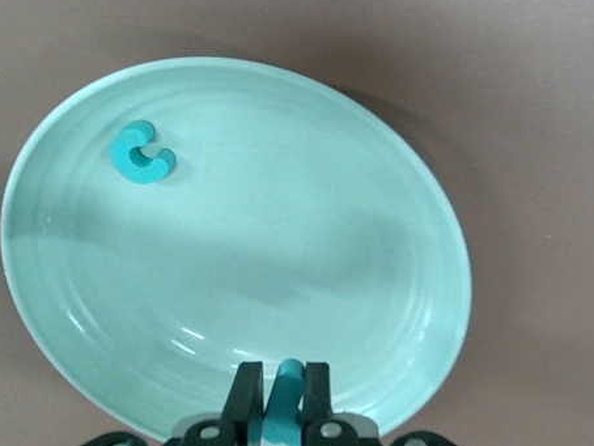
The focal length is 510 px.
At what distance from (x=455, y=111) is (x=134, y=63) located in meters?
0.130

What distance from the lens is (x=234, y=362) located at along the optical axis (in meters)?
0.261

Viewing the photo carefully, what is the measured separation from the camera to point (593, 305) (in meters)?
0.225

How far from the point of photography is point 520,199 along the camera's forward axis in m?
0.207

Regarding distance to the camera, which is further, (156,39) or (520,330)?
(520,330)

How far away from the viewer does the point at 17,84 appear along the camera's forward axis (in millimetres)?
215

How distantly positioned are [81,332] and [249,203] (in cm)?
10.9

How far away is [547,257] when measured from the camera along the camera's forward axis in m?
0.217

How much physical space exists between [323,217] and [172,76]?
3.29 inches

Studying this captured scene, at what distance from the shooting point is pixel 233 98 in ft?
0.639

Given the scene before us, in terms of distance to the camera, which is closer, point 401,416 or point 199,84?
point 199,84

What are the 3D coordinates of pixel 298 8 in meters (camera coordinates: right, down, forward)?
(0.001, -0.080, 0.185)

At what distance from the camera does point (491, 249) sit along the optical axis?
219 mm

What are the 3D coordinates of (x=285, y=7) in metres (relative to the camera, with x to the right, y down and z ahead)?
(-0.004, -0.081, 0.186)

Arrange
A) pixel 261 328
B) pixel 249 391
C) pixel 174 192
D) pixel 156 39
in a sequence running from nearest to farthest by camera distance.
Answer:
pixel 249 391 → pixel 156 39 → pixel 174 192 → pixel 261 328

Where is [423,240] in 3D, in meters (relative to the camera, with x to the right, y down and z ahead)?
(0.051, 0.007, 0.206)

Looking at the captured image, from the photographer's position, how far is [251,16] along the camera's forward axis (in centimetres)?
18.9

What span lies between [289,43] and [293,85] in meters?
0.026

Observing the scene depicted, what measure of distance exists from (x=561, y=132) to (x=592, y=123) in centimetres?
1.1

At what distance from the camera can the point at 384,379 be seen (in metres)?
0.240

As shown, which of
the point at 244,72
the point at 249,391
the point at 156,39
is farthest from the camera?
the point at 156,39

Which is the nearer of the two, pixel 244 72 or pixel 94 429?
pixel 244 72

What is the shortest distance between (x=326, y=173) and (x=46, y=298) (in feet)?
0.470
